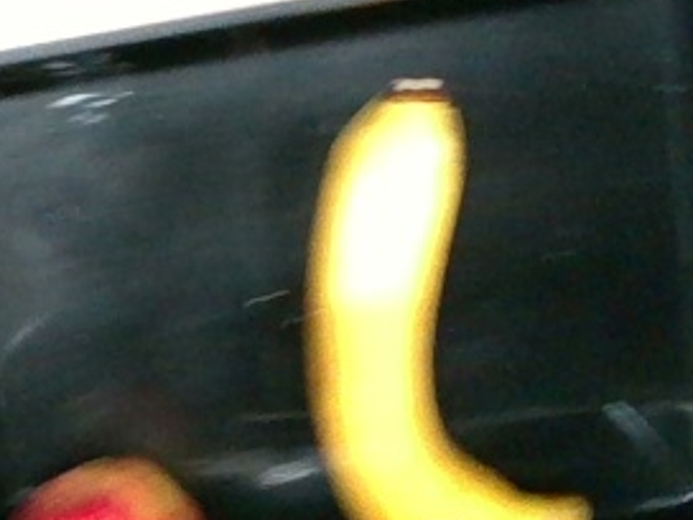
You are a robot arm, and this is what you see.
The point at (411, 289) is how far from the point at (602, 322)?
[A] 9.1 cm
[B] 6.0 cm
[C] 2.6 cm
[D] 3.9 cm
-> A
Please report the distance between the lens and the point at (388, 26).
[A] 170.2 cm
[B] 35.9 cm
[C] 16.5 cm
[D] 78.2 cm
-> B
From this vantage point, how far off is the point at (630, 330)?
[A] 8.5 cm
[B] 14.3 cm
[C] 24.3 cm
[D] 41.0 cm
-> D
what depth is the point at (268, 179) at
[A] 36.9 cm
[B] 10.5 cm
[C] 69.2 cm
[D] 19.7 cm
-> A
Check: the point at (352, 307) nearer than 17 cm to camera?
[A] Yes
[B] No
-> B
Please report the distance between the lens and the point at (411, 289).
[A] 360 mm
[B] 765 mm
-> A
